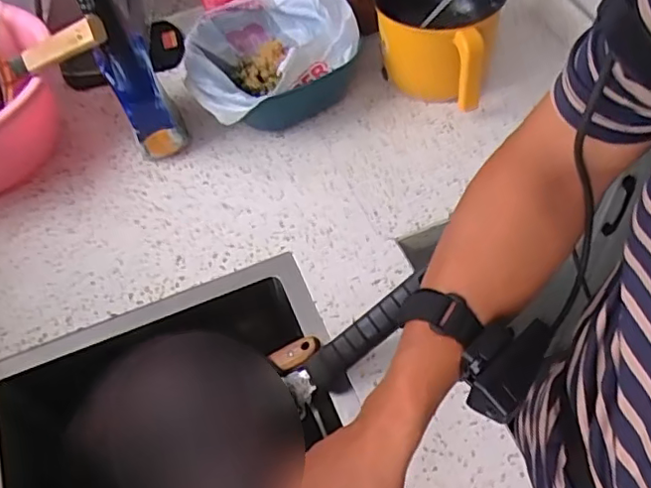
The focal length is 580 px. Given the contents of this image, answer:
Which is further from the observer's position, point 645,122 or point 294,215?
point 294,215

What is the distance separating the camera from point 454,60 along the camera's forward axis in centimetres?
77.1

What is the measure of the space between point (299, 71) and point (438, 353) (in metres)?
0.517

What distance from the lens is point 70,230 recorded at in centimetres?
75.6

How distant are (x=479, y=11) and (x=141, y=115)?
45.8cm

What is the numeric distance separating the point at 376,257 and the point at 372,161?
0.507 feet

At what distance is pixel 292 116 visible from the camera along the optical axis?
31.93 inches

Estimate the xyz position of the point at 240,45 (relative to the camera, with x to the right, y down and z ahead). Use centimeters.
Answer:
(-11.4, -27.0, 86.6)

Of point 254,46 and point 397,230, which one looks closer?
point 397,230

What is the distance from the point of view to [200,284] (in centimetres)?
69.4

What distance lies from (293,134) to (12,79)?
343 mm

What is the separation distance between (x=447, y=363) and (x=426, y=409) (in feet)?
0.109

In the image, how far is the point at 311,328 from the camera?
63.2cm

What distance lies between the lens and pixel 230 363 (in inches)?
23.21

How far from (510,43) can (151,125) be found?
21.79 inches

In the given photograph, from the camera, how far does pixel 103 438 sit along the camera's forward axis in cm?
58.9

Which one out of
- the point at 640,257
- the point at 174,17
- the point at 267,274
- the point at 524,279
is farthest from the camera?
the point at 174,17

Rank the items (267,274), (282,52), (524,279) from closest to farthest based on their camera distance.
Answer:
(524,279) < (267,274) < (282,52)

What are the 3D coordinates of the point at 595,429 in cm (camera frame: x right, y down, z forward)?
(16.4, 11.3, 33.2)

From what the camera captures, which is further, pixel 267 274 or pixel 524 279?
pixel 267 274

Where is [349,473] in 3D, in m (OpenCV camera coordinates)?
(0.016, 0.148, 0.358)

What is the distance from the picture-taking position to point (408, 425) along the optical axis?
14.17 inches

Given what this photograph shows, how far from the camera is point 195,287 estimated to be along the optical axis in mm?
691
